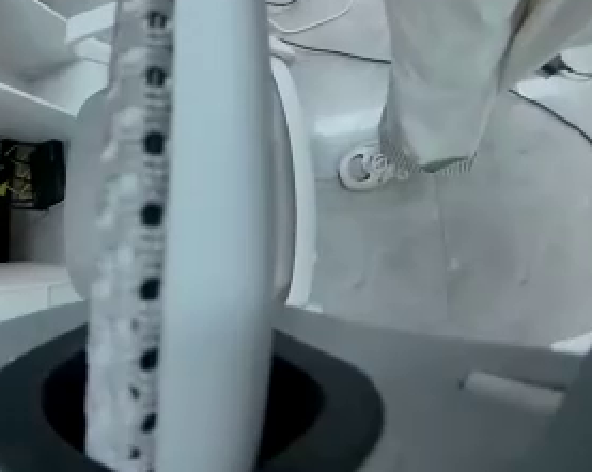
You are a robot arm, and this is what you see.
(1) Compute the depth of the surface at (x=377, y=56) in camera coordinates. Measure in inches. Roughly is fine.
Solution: 32 inches.
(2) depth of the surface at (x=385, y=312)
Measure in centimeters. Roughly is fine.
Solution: 84 centimeters.
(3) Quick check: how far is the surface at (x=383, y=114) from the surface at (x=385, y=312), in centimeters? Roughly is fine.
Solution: 47 centimeters.
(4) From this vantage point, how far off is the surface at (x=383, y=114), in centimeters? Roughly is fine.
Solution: 77 centimeters.
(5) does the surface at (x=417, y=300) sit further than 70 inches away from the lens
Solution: No.
